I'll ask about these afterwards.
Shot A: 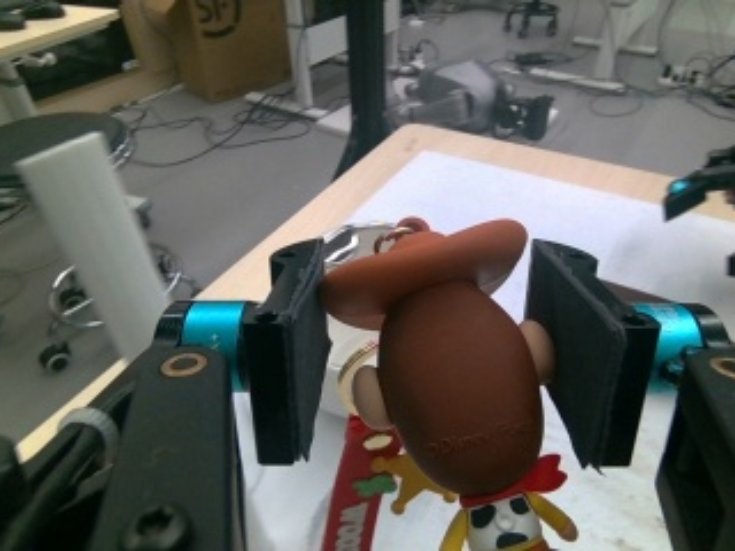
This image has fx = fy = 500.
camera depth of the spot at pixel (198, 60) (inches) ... 95
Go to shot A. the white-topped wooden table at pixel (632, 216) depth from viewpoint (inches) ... 21
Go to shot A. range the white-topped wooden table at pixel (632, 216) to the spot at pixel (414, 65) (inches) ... 99
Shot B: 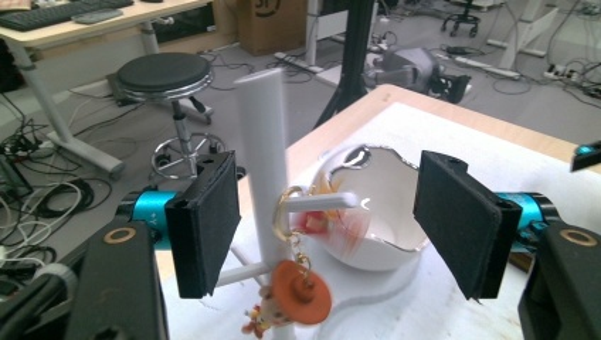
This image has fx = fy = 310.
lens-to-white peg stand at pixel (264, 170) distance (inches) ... 6
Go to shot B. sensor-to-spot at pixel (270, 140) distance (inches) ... 6
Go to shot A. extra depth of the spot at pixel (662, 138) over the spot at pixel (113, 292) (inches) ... 78
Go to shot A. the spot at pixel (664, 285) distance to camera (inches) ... 18
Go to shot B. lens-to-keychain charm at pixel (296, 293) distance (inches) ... 7
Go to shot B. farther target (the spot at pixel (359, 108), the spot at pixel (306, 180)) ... spot at pixel (359, 108)
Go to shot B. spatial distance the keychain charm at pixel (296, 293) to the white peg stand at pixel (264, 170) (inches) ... 3
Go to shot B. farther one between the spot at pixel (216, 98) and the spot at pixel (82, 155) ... spot at pixel (216, 98)
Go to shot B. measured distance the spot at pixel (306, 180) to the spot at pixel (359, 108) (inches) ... 10
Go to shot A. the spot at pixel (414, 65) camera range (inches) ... 110
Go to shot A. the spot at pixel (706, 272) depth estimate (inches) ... 19
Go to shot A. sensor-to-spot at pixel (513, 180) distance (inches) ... 24
